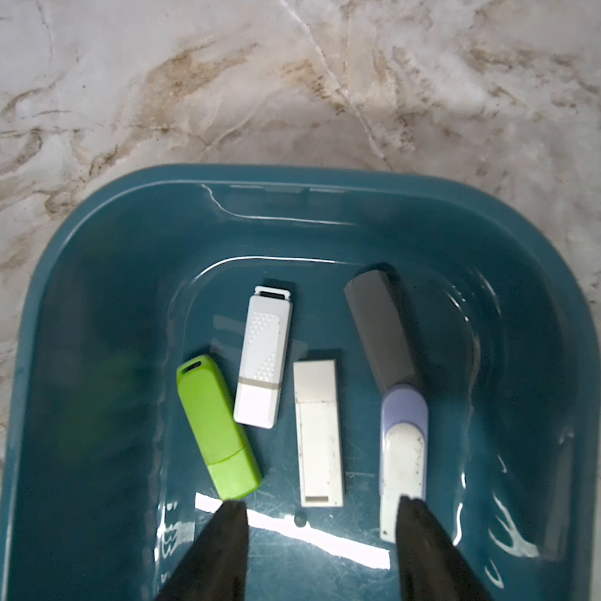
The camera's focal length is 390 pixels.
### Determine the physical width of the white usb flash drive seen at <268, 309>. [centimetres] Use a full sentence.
A gripper closing on the white usb flash drive seen at <268, 309> needs an opening of about 1.8 cm.

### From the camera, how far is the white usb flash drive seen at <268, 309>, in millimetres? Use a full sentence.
The camera is separated from the white usb flash drive seen at <268, 309> by 167 mm.

